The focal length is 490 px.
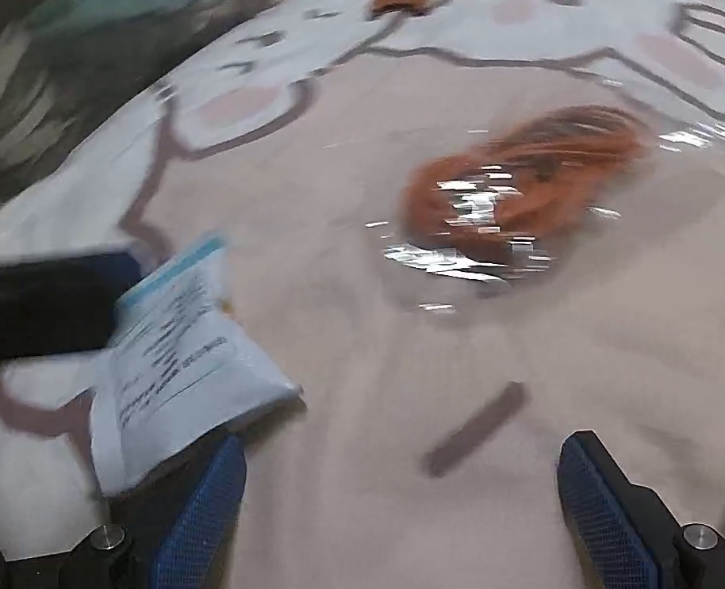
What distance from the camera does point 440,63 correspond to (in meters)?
0.25

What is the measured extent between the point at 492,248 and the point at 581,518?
93mm

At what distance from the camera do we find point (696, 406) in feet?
0.37

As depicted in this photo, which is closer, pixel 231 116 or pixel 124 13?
pixel 231 116

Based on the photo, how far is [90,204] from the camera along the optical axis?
225 millimetres

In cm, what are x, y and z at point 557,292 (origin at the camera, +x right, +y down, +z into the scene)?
(6.0, -0.1, 14.4)

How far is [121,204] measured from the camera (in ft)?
0.72

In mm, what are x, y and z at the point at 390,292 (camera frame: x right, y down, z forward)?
(9, 0, 153)

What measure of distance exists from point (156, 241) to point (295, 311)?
0.08 m

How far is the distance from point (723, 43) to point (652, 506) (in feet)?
1.13

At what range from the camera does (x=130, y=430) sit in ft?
0.40

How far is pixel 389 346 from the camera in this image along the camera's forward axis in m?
0.14

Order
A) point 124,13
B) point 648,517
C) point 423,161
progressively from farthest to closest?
1. point 124,13
2. point 423,161
3. point 648,517

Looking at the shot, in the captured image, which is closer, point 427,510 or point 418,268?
point 427,510

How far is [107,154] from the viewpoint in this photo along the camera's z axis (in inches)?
10.07

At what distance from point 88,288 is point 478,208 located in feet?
0.38

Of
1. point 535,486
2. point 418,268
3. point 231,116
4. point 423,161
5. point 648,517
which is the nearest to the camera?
point 648,517

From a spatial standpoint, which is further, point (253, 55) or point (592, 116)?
point (253, 55)

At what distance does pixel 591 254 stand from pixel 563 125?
2.29 inches

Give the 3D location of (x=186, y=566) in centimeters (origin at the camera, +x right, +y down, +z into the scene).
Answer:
(-3.4, 5.0, 7.7)

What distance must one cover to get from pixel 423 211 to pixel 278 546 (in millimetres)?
111

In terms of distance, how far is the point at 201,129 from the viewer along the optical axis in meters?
0.25

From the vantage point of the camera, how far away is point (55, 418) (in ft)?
0.47
